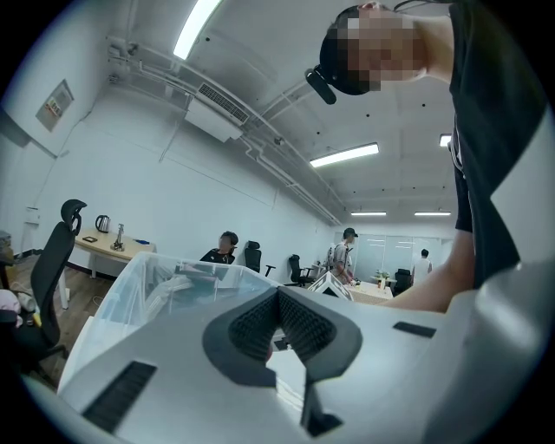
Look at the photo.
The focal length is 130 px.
(1) need distance the surface at (312, 269) to the basket near (165, 286)
Measure in feet. Just the number.
Solution: 14.0
(2) what's the real distance the surface at (386, 145) to the surface at (364, 203)
Measure in feet. Just the number.
Solution: 10.6
(3) What's the z-distance of the surface at (386, 145) from the camera (feet)? Just the number.
Solution: 7.1
(4) Please report how much more distance separates the camera from the surface at (273, 126) than from the basket near (165, 286). Measure in feet. Just the number.
Solution: 6.9
(5) Please determine how far apart the surface at (273, 126) and the surface at (256, 258) are. Measure in feet. Just the number.
Solution: 9.5
(6) How far off is the surface at (345, 170) from the surface at (211, 208) (feet)? Just the number.
Solution: 12.1
(7) how far away is the surface at (345, 170) from the camera in this shot
Measure in feet. Just the number.
Solution: 11.4
(8) What's the z-distance of the surface at (256, 258) from the camera (feet)? Just the number.
Solution: 8.8
